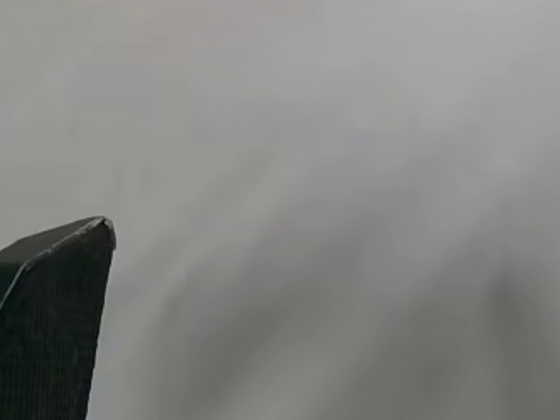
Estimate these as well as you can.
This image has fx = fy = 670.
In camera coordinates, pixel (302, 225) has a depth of 0.172 m.
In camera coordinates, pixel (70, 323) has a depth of 0.084 m.
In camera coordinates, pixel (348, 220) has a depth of 0.172 m.
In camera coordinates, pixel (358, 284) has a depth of 0.161 m.
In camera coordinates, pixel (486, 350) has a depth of 0.146 m.
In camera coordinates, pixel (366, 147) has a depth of 0.184 m.
